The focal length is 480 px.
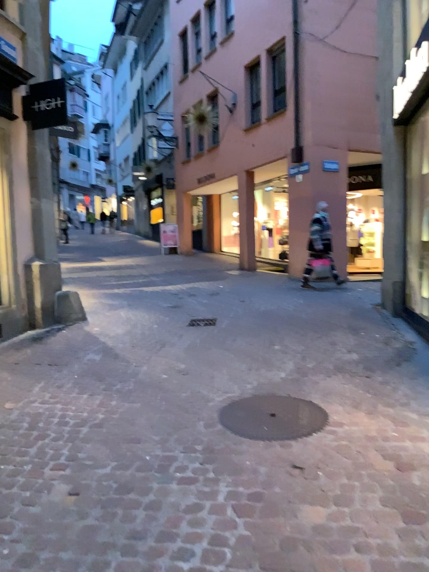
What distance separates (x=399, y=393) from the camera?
3.34m

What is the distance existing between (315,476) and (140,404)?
1.46m

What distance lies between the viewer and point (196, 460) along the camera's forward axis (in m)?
2.57

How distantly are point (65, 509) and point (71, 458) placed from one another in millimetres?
490

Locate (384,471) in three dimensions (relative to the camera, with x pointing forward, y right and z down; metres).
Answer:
(2.33, 0.84, 0.94)

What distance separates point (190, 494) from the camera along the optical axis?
226cm

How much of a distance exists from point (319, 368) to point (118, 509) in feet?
7.41

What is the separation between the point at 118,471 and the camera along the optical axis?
8.18ft

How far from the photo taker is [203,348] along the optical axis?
15.2ft

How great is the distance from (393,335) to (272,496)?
3.19 metres

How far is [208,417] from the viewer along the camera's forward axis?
3.12 m

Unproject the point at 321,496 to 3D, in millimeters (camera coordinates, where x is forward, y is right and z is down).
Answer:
(2162, 491, 982)

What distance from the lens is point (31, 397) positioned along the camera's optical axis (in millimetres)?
3600

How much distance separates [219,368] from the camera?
4.09m

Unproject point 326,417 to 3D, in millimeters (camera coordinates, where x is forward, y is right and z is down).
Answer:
(3004, 711, 871)

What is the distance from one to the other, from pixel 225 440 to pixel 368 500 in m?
0.92

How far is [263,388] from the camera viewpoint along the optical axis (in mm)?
3594
